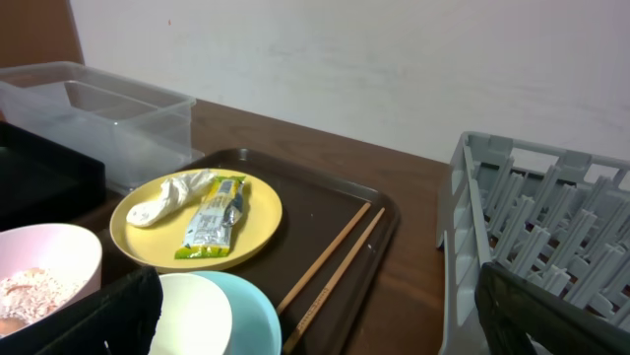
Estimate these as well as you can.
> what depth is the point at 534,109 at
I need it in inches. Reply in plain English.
The distance from the camera to the point at 534,109 is 19.4 inches.
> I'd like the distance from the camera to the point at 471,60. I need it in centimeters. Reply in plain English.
The point at 471,60 has a depth from the camera of 50.2 centimeters.
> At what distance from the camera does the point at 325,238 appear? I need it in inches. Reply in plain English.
The point at 325,238 appears at a camera distance of 14.6 inches.
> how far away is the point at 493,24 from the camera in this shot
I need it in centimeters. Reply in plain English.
The point at 493,24 is at a depth of 47.2 centimeters.
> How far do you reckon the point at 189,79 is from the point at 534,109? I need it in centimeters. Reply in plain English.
distance from the point at 189,79 to the point at 534,109 is roughly 70.4 centimeters
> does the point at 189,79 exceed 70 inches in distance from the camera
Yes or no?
No.
